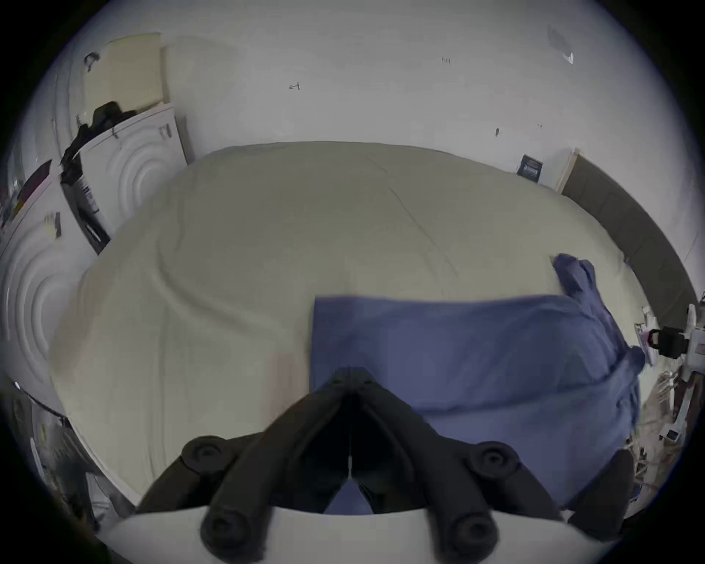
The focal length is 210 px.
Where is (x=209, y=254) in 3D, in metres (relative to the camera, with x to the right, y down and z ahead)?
(-0.228, -0.046, 0.280)

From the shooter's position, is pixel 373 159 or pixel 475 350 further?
pixel 373 159

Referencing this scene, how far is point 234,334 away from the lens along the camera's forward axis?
205 millimetres

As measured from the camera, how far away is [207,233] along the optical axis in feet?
1.027

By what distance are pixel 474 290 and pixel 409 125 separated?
2.878 feet

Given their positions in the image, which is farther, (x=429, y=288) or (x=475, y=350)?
(x=429, y=288)

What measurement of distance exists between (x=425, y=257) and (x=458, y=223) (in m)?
0.149

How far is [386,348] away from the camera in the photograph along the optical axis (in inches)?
8.12

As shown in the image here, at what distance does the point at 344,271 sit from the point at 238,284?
142mm

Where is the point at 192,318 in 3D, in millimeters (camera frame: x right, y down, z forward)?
(-203, 45, 210)

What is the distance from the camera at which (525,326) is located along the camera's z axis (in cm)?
22.2

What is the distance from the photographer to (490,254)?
0.313 meters

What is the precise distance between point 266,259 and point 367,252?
0.474 feet

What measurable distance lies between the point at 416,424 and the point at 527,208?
2.467 ft

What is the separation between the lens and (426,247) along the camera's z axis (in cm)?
31.1

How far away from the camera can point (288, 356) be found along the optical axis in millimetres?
196

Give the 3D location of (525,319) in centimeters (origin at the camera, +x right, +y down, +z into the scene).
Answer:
(24.6, 5.3, 22.9)

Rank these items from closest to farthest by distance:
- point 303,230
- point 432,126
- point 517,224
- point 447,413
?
1. point 447,413
2. point 303,230
3. point 517,224
4. point 432,126

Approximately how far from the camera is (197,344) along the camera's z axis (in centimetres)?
19.1

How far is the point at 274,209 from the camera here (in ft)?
1.190

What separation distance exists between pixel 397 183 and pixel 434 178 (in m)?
0.141

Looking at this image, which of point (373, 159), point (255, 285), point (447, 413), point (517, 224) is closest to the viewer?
point (447, 413)
